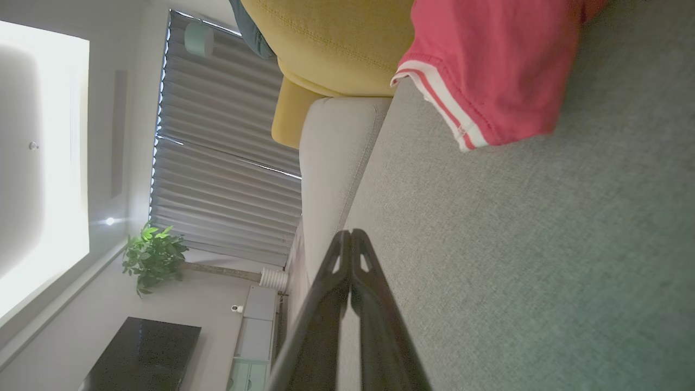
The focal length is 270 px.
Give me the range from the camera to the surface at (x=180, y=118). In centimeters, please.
329.9cm

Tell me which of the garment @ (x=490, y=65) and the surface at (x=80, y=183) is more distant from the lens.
The surface at (x=80, y=183)

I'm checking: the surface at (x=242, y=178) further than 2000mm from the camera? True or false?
True

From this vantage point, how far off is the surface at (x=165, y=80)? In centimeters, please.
311.0cm

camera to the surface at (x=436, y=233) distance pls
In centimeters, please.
19.4cm

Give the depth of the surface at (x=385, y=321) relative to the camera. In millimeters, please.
63mm

